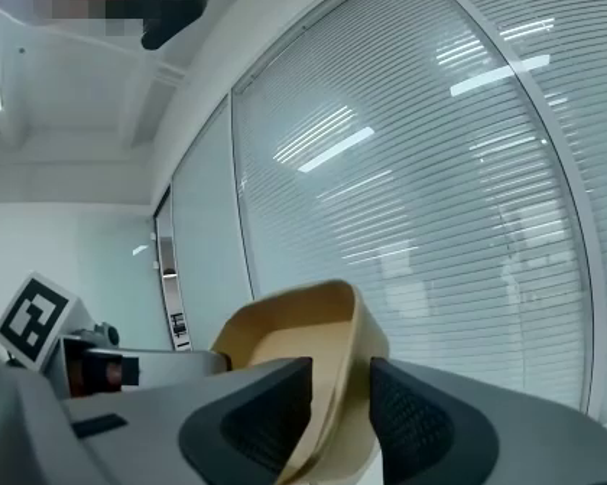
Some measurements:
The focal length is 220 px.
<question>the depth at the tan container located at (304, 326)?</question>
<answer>Roughly 177mm.</answer>
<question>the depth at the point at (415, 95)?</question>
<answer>Roughly 476mm.</answer>
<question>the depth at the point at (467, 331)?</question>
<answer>Roughly 385mm.</answer>
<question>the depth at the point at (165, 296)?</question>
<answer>Roughly 2301mm.</answer>
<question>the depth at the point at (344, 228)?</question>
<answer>Roughly 631mm.</answer>
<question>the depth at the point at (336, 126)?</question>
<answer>Roughly 658mm.</answer>
